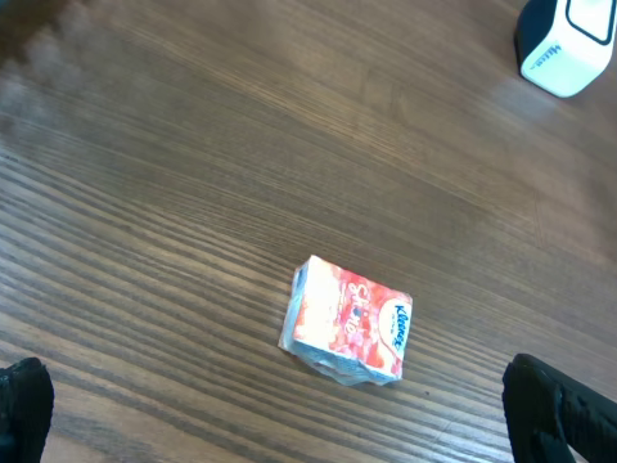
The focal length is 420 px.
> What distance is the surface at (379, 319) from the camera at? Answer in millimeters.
Around 248mm.
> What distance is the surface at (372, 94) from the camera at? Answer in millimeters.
Around 382mm.
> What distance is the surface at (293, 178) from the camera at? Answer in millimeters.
Around 304mm.
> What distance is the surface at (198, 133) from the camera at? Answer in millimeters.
Around 285mm.
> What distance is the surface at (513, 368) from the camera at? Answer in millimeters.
Around 90mm.
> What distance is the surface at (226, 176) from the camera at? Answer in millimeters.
Around 280mm.
